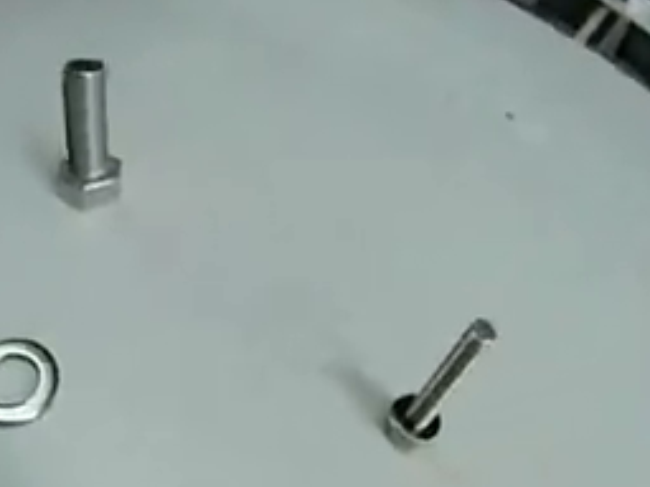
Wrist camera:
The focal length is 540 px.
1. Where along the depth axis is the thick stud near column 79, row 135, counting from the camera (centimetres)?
It's roughly 21.8 centimetres from the lens.
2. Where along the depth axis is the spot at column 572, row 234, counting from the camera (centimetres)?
It's roughly 33.6 centimetres from the lens.
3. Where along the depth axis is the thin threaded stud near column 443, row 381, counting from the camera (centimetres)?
It's roughly 16.9 centimetres from the lens.
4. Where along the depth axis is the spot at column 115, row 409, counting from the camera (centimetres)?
It's roughly 16.6 centimetres from the lens.
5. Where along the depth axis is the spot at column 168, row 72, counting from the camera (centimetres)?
It's roughly 35.1 centimetres from the lens.
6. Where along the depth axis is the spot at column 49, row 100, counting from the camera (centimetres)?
It's roughly 29.9 centimetres from the lens.
